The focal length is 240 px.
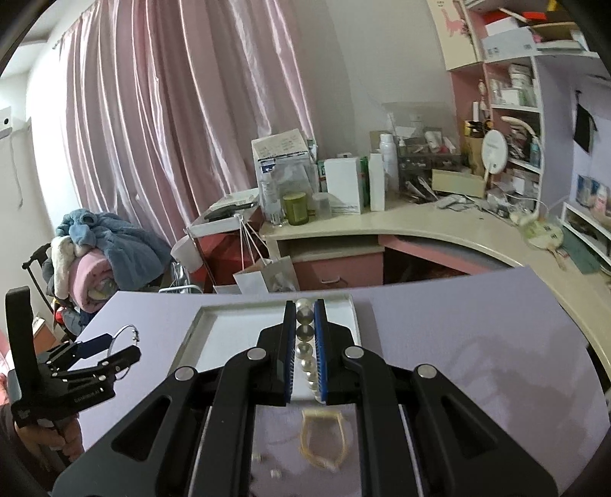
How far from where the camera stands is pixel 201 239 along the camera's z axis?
2.928ft

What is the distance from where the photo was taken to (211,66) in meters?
0.74

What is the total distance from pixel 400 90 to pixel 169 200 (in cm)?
123.7

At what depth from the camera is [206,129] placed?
36.07 inches

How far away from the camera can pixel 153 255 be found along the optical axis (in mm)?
1075

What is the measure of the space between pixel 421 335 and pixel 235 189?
0.96 m

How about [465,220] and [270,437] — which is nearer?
[270,437]

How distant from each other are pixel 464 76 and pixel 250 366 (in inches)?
51.72

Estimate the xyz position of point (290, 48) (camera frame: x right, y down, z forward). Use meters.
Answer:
(-0.061, -0.805, 0.694)

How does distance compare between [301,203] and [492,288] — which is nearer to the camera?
[492,288]

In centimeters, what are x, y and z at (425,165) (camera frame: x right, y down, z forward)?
(48.9, -33.8, 83.1)

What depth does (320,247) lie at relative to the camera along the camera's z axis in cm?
80.2

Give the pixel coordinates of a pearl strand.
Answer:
(304, 333)

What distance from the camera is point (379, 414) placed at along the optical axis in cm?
4.8

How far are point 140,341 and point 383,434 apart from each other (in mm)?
536

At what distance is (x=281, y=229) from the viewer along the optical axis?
0.77 meters

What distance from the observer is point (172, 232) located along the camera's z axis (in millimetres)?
1138

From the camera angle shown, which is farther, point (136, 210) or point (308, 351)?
point (136, 210)
